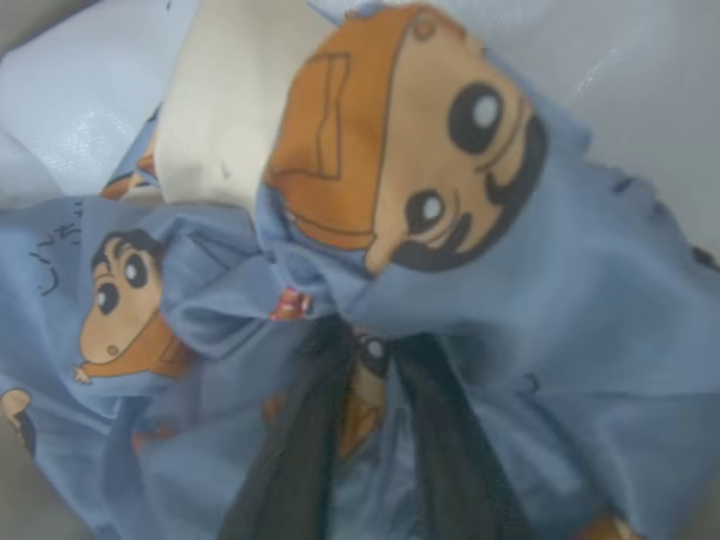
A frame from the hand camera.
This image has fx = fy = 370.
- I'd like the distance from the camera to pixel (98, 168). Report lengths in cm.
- ~13.7 cm
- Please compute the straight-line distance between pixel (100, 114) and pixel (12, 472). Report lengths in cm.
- ~14.5 cm
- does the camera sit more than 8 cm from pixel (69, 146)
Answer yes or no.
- yes
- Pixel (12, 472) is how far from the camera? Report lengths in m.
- ~0.151 m
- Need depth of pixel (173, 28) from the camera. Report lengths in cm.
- ~11.4 cm
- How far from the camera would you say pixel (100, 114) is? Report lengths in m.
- ~0.129 m
